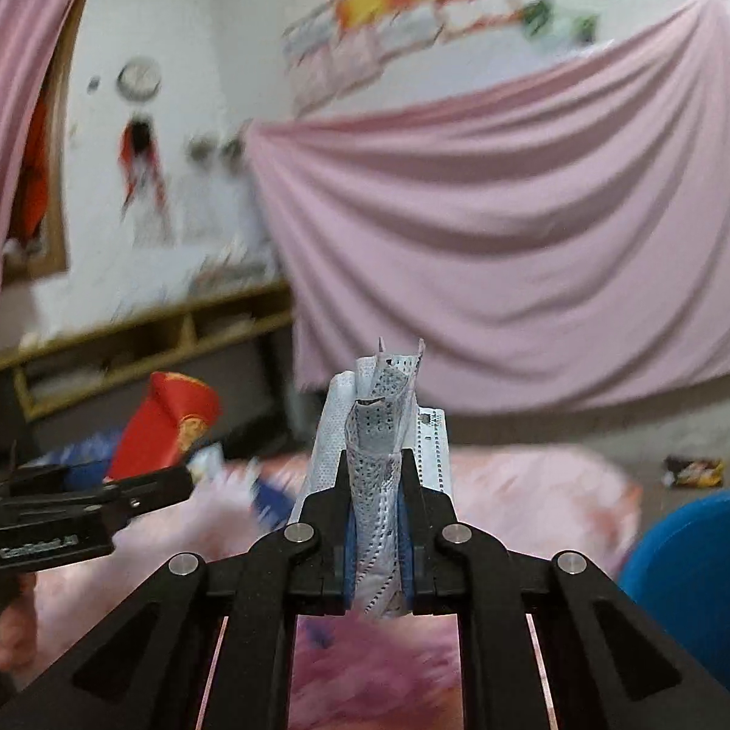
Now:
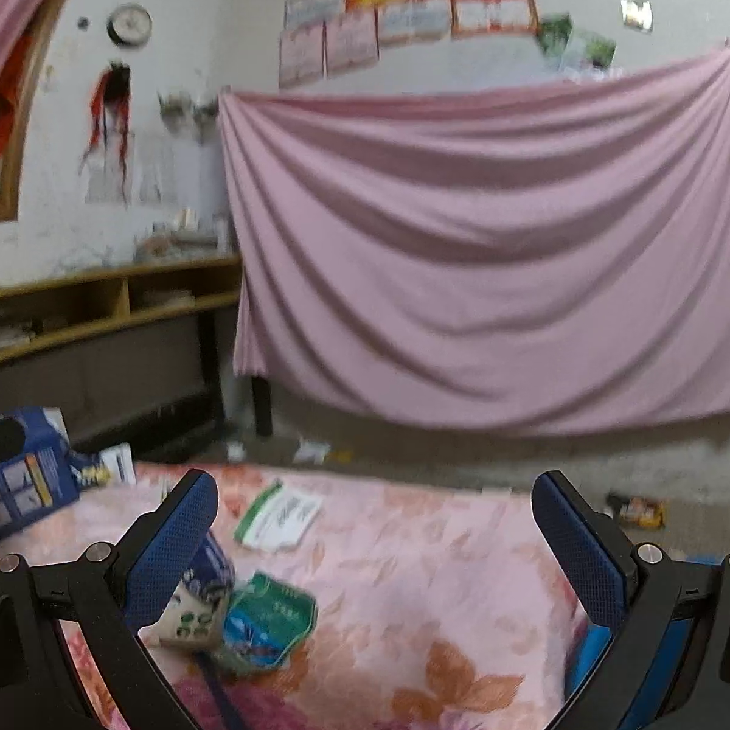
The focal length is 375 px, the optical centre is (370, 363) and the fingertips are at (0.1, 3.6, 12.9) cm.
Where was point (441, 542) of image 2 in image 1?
[488, 490]
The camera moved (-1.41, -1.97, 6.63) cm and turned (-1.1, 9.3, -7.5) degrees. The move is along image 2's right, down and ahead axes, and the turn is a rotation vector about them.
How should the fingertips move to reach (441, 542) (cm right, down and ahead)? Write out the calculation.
In image 1: (488, 490)
Lens distortion: too large to triangulate
Estimated depth ≈ 25.9 cm
Right of the camera ≈ 5.5 cm
Down from the camera ≈ 13.7 cm
From the fingertips = (right, down, depth) − fingertips = (5.5, 13.7, 25.9) − (0.1, 3.6, 12.9) = (5.4, 10.1, 13.0) cm
Between the fingers? no
